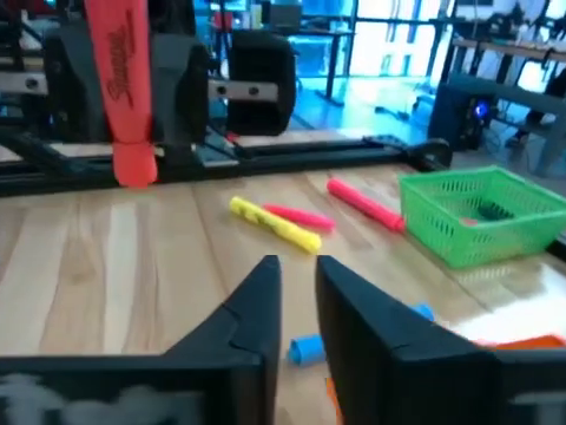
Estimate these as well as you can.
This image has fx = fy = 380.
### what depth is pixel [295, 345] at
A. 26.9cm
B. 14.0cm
A

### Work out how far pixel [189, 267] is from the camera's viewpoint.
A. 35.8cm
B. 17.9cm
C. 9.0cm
A

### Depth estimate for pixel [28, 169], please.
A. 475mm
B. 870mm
A

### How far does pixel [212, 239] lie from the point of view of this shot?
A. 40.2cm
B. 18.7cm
A

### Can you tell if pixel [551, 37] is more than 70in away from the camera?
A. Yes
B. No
A

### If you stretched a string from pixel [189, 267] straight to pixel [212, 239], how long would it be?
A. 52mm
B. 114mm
A

